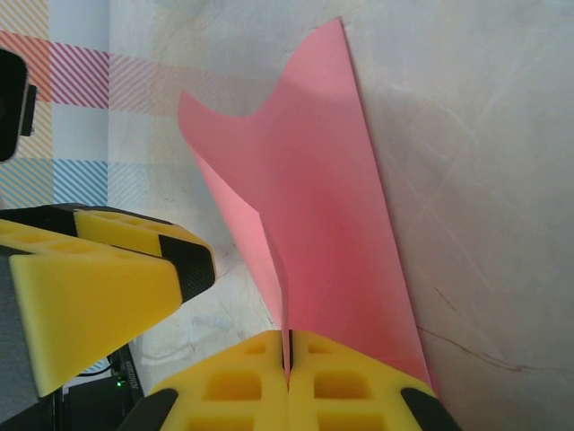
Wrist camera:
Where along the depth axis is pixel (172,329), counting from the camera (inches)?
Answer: About 10.8 in from the camera.
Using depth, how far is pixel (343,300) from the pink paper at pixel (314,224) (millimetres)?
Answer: roughly 27 mm
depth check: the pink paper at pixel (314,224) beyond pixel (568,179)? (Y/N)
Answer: Y.
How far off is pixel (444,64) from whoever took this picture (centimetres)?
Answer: Close to 8.0 cm.
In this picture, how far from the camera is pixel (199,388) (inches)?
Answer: Somewhere near 2.5 in.
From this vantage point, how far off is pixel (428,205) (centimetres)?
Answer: I'd say 8.4 cm.
